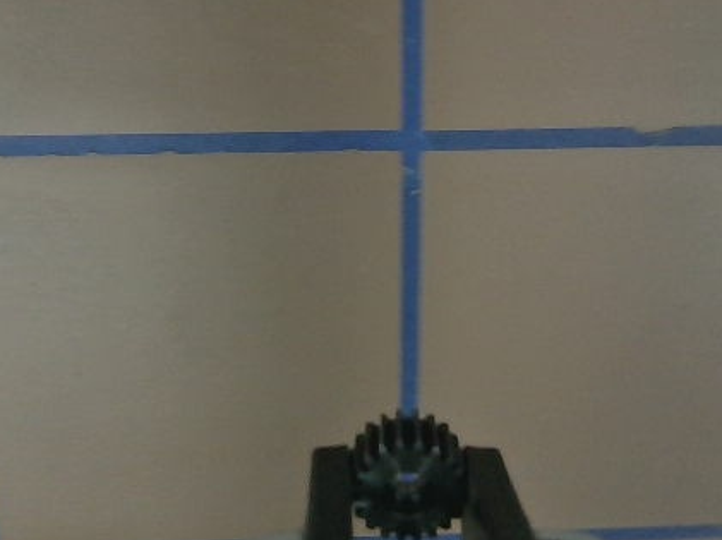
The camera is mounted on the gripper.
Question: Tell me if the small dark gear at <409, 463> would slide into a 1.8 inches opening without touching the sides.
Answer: Yes.

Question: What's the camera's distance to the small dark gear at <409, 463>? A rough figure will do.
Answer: The depth is 15 centimeters.

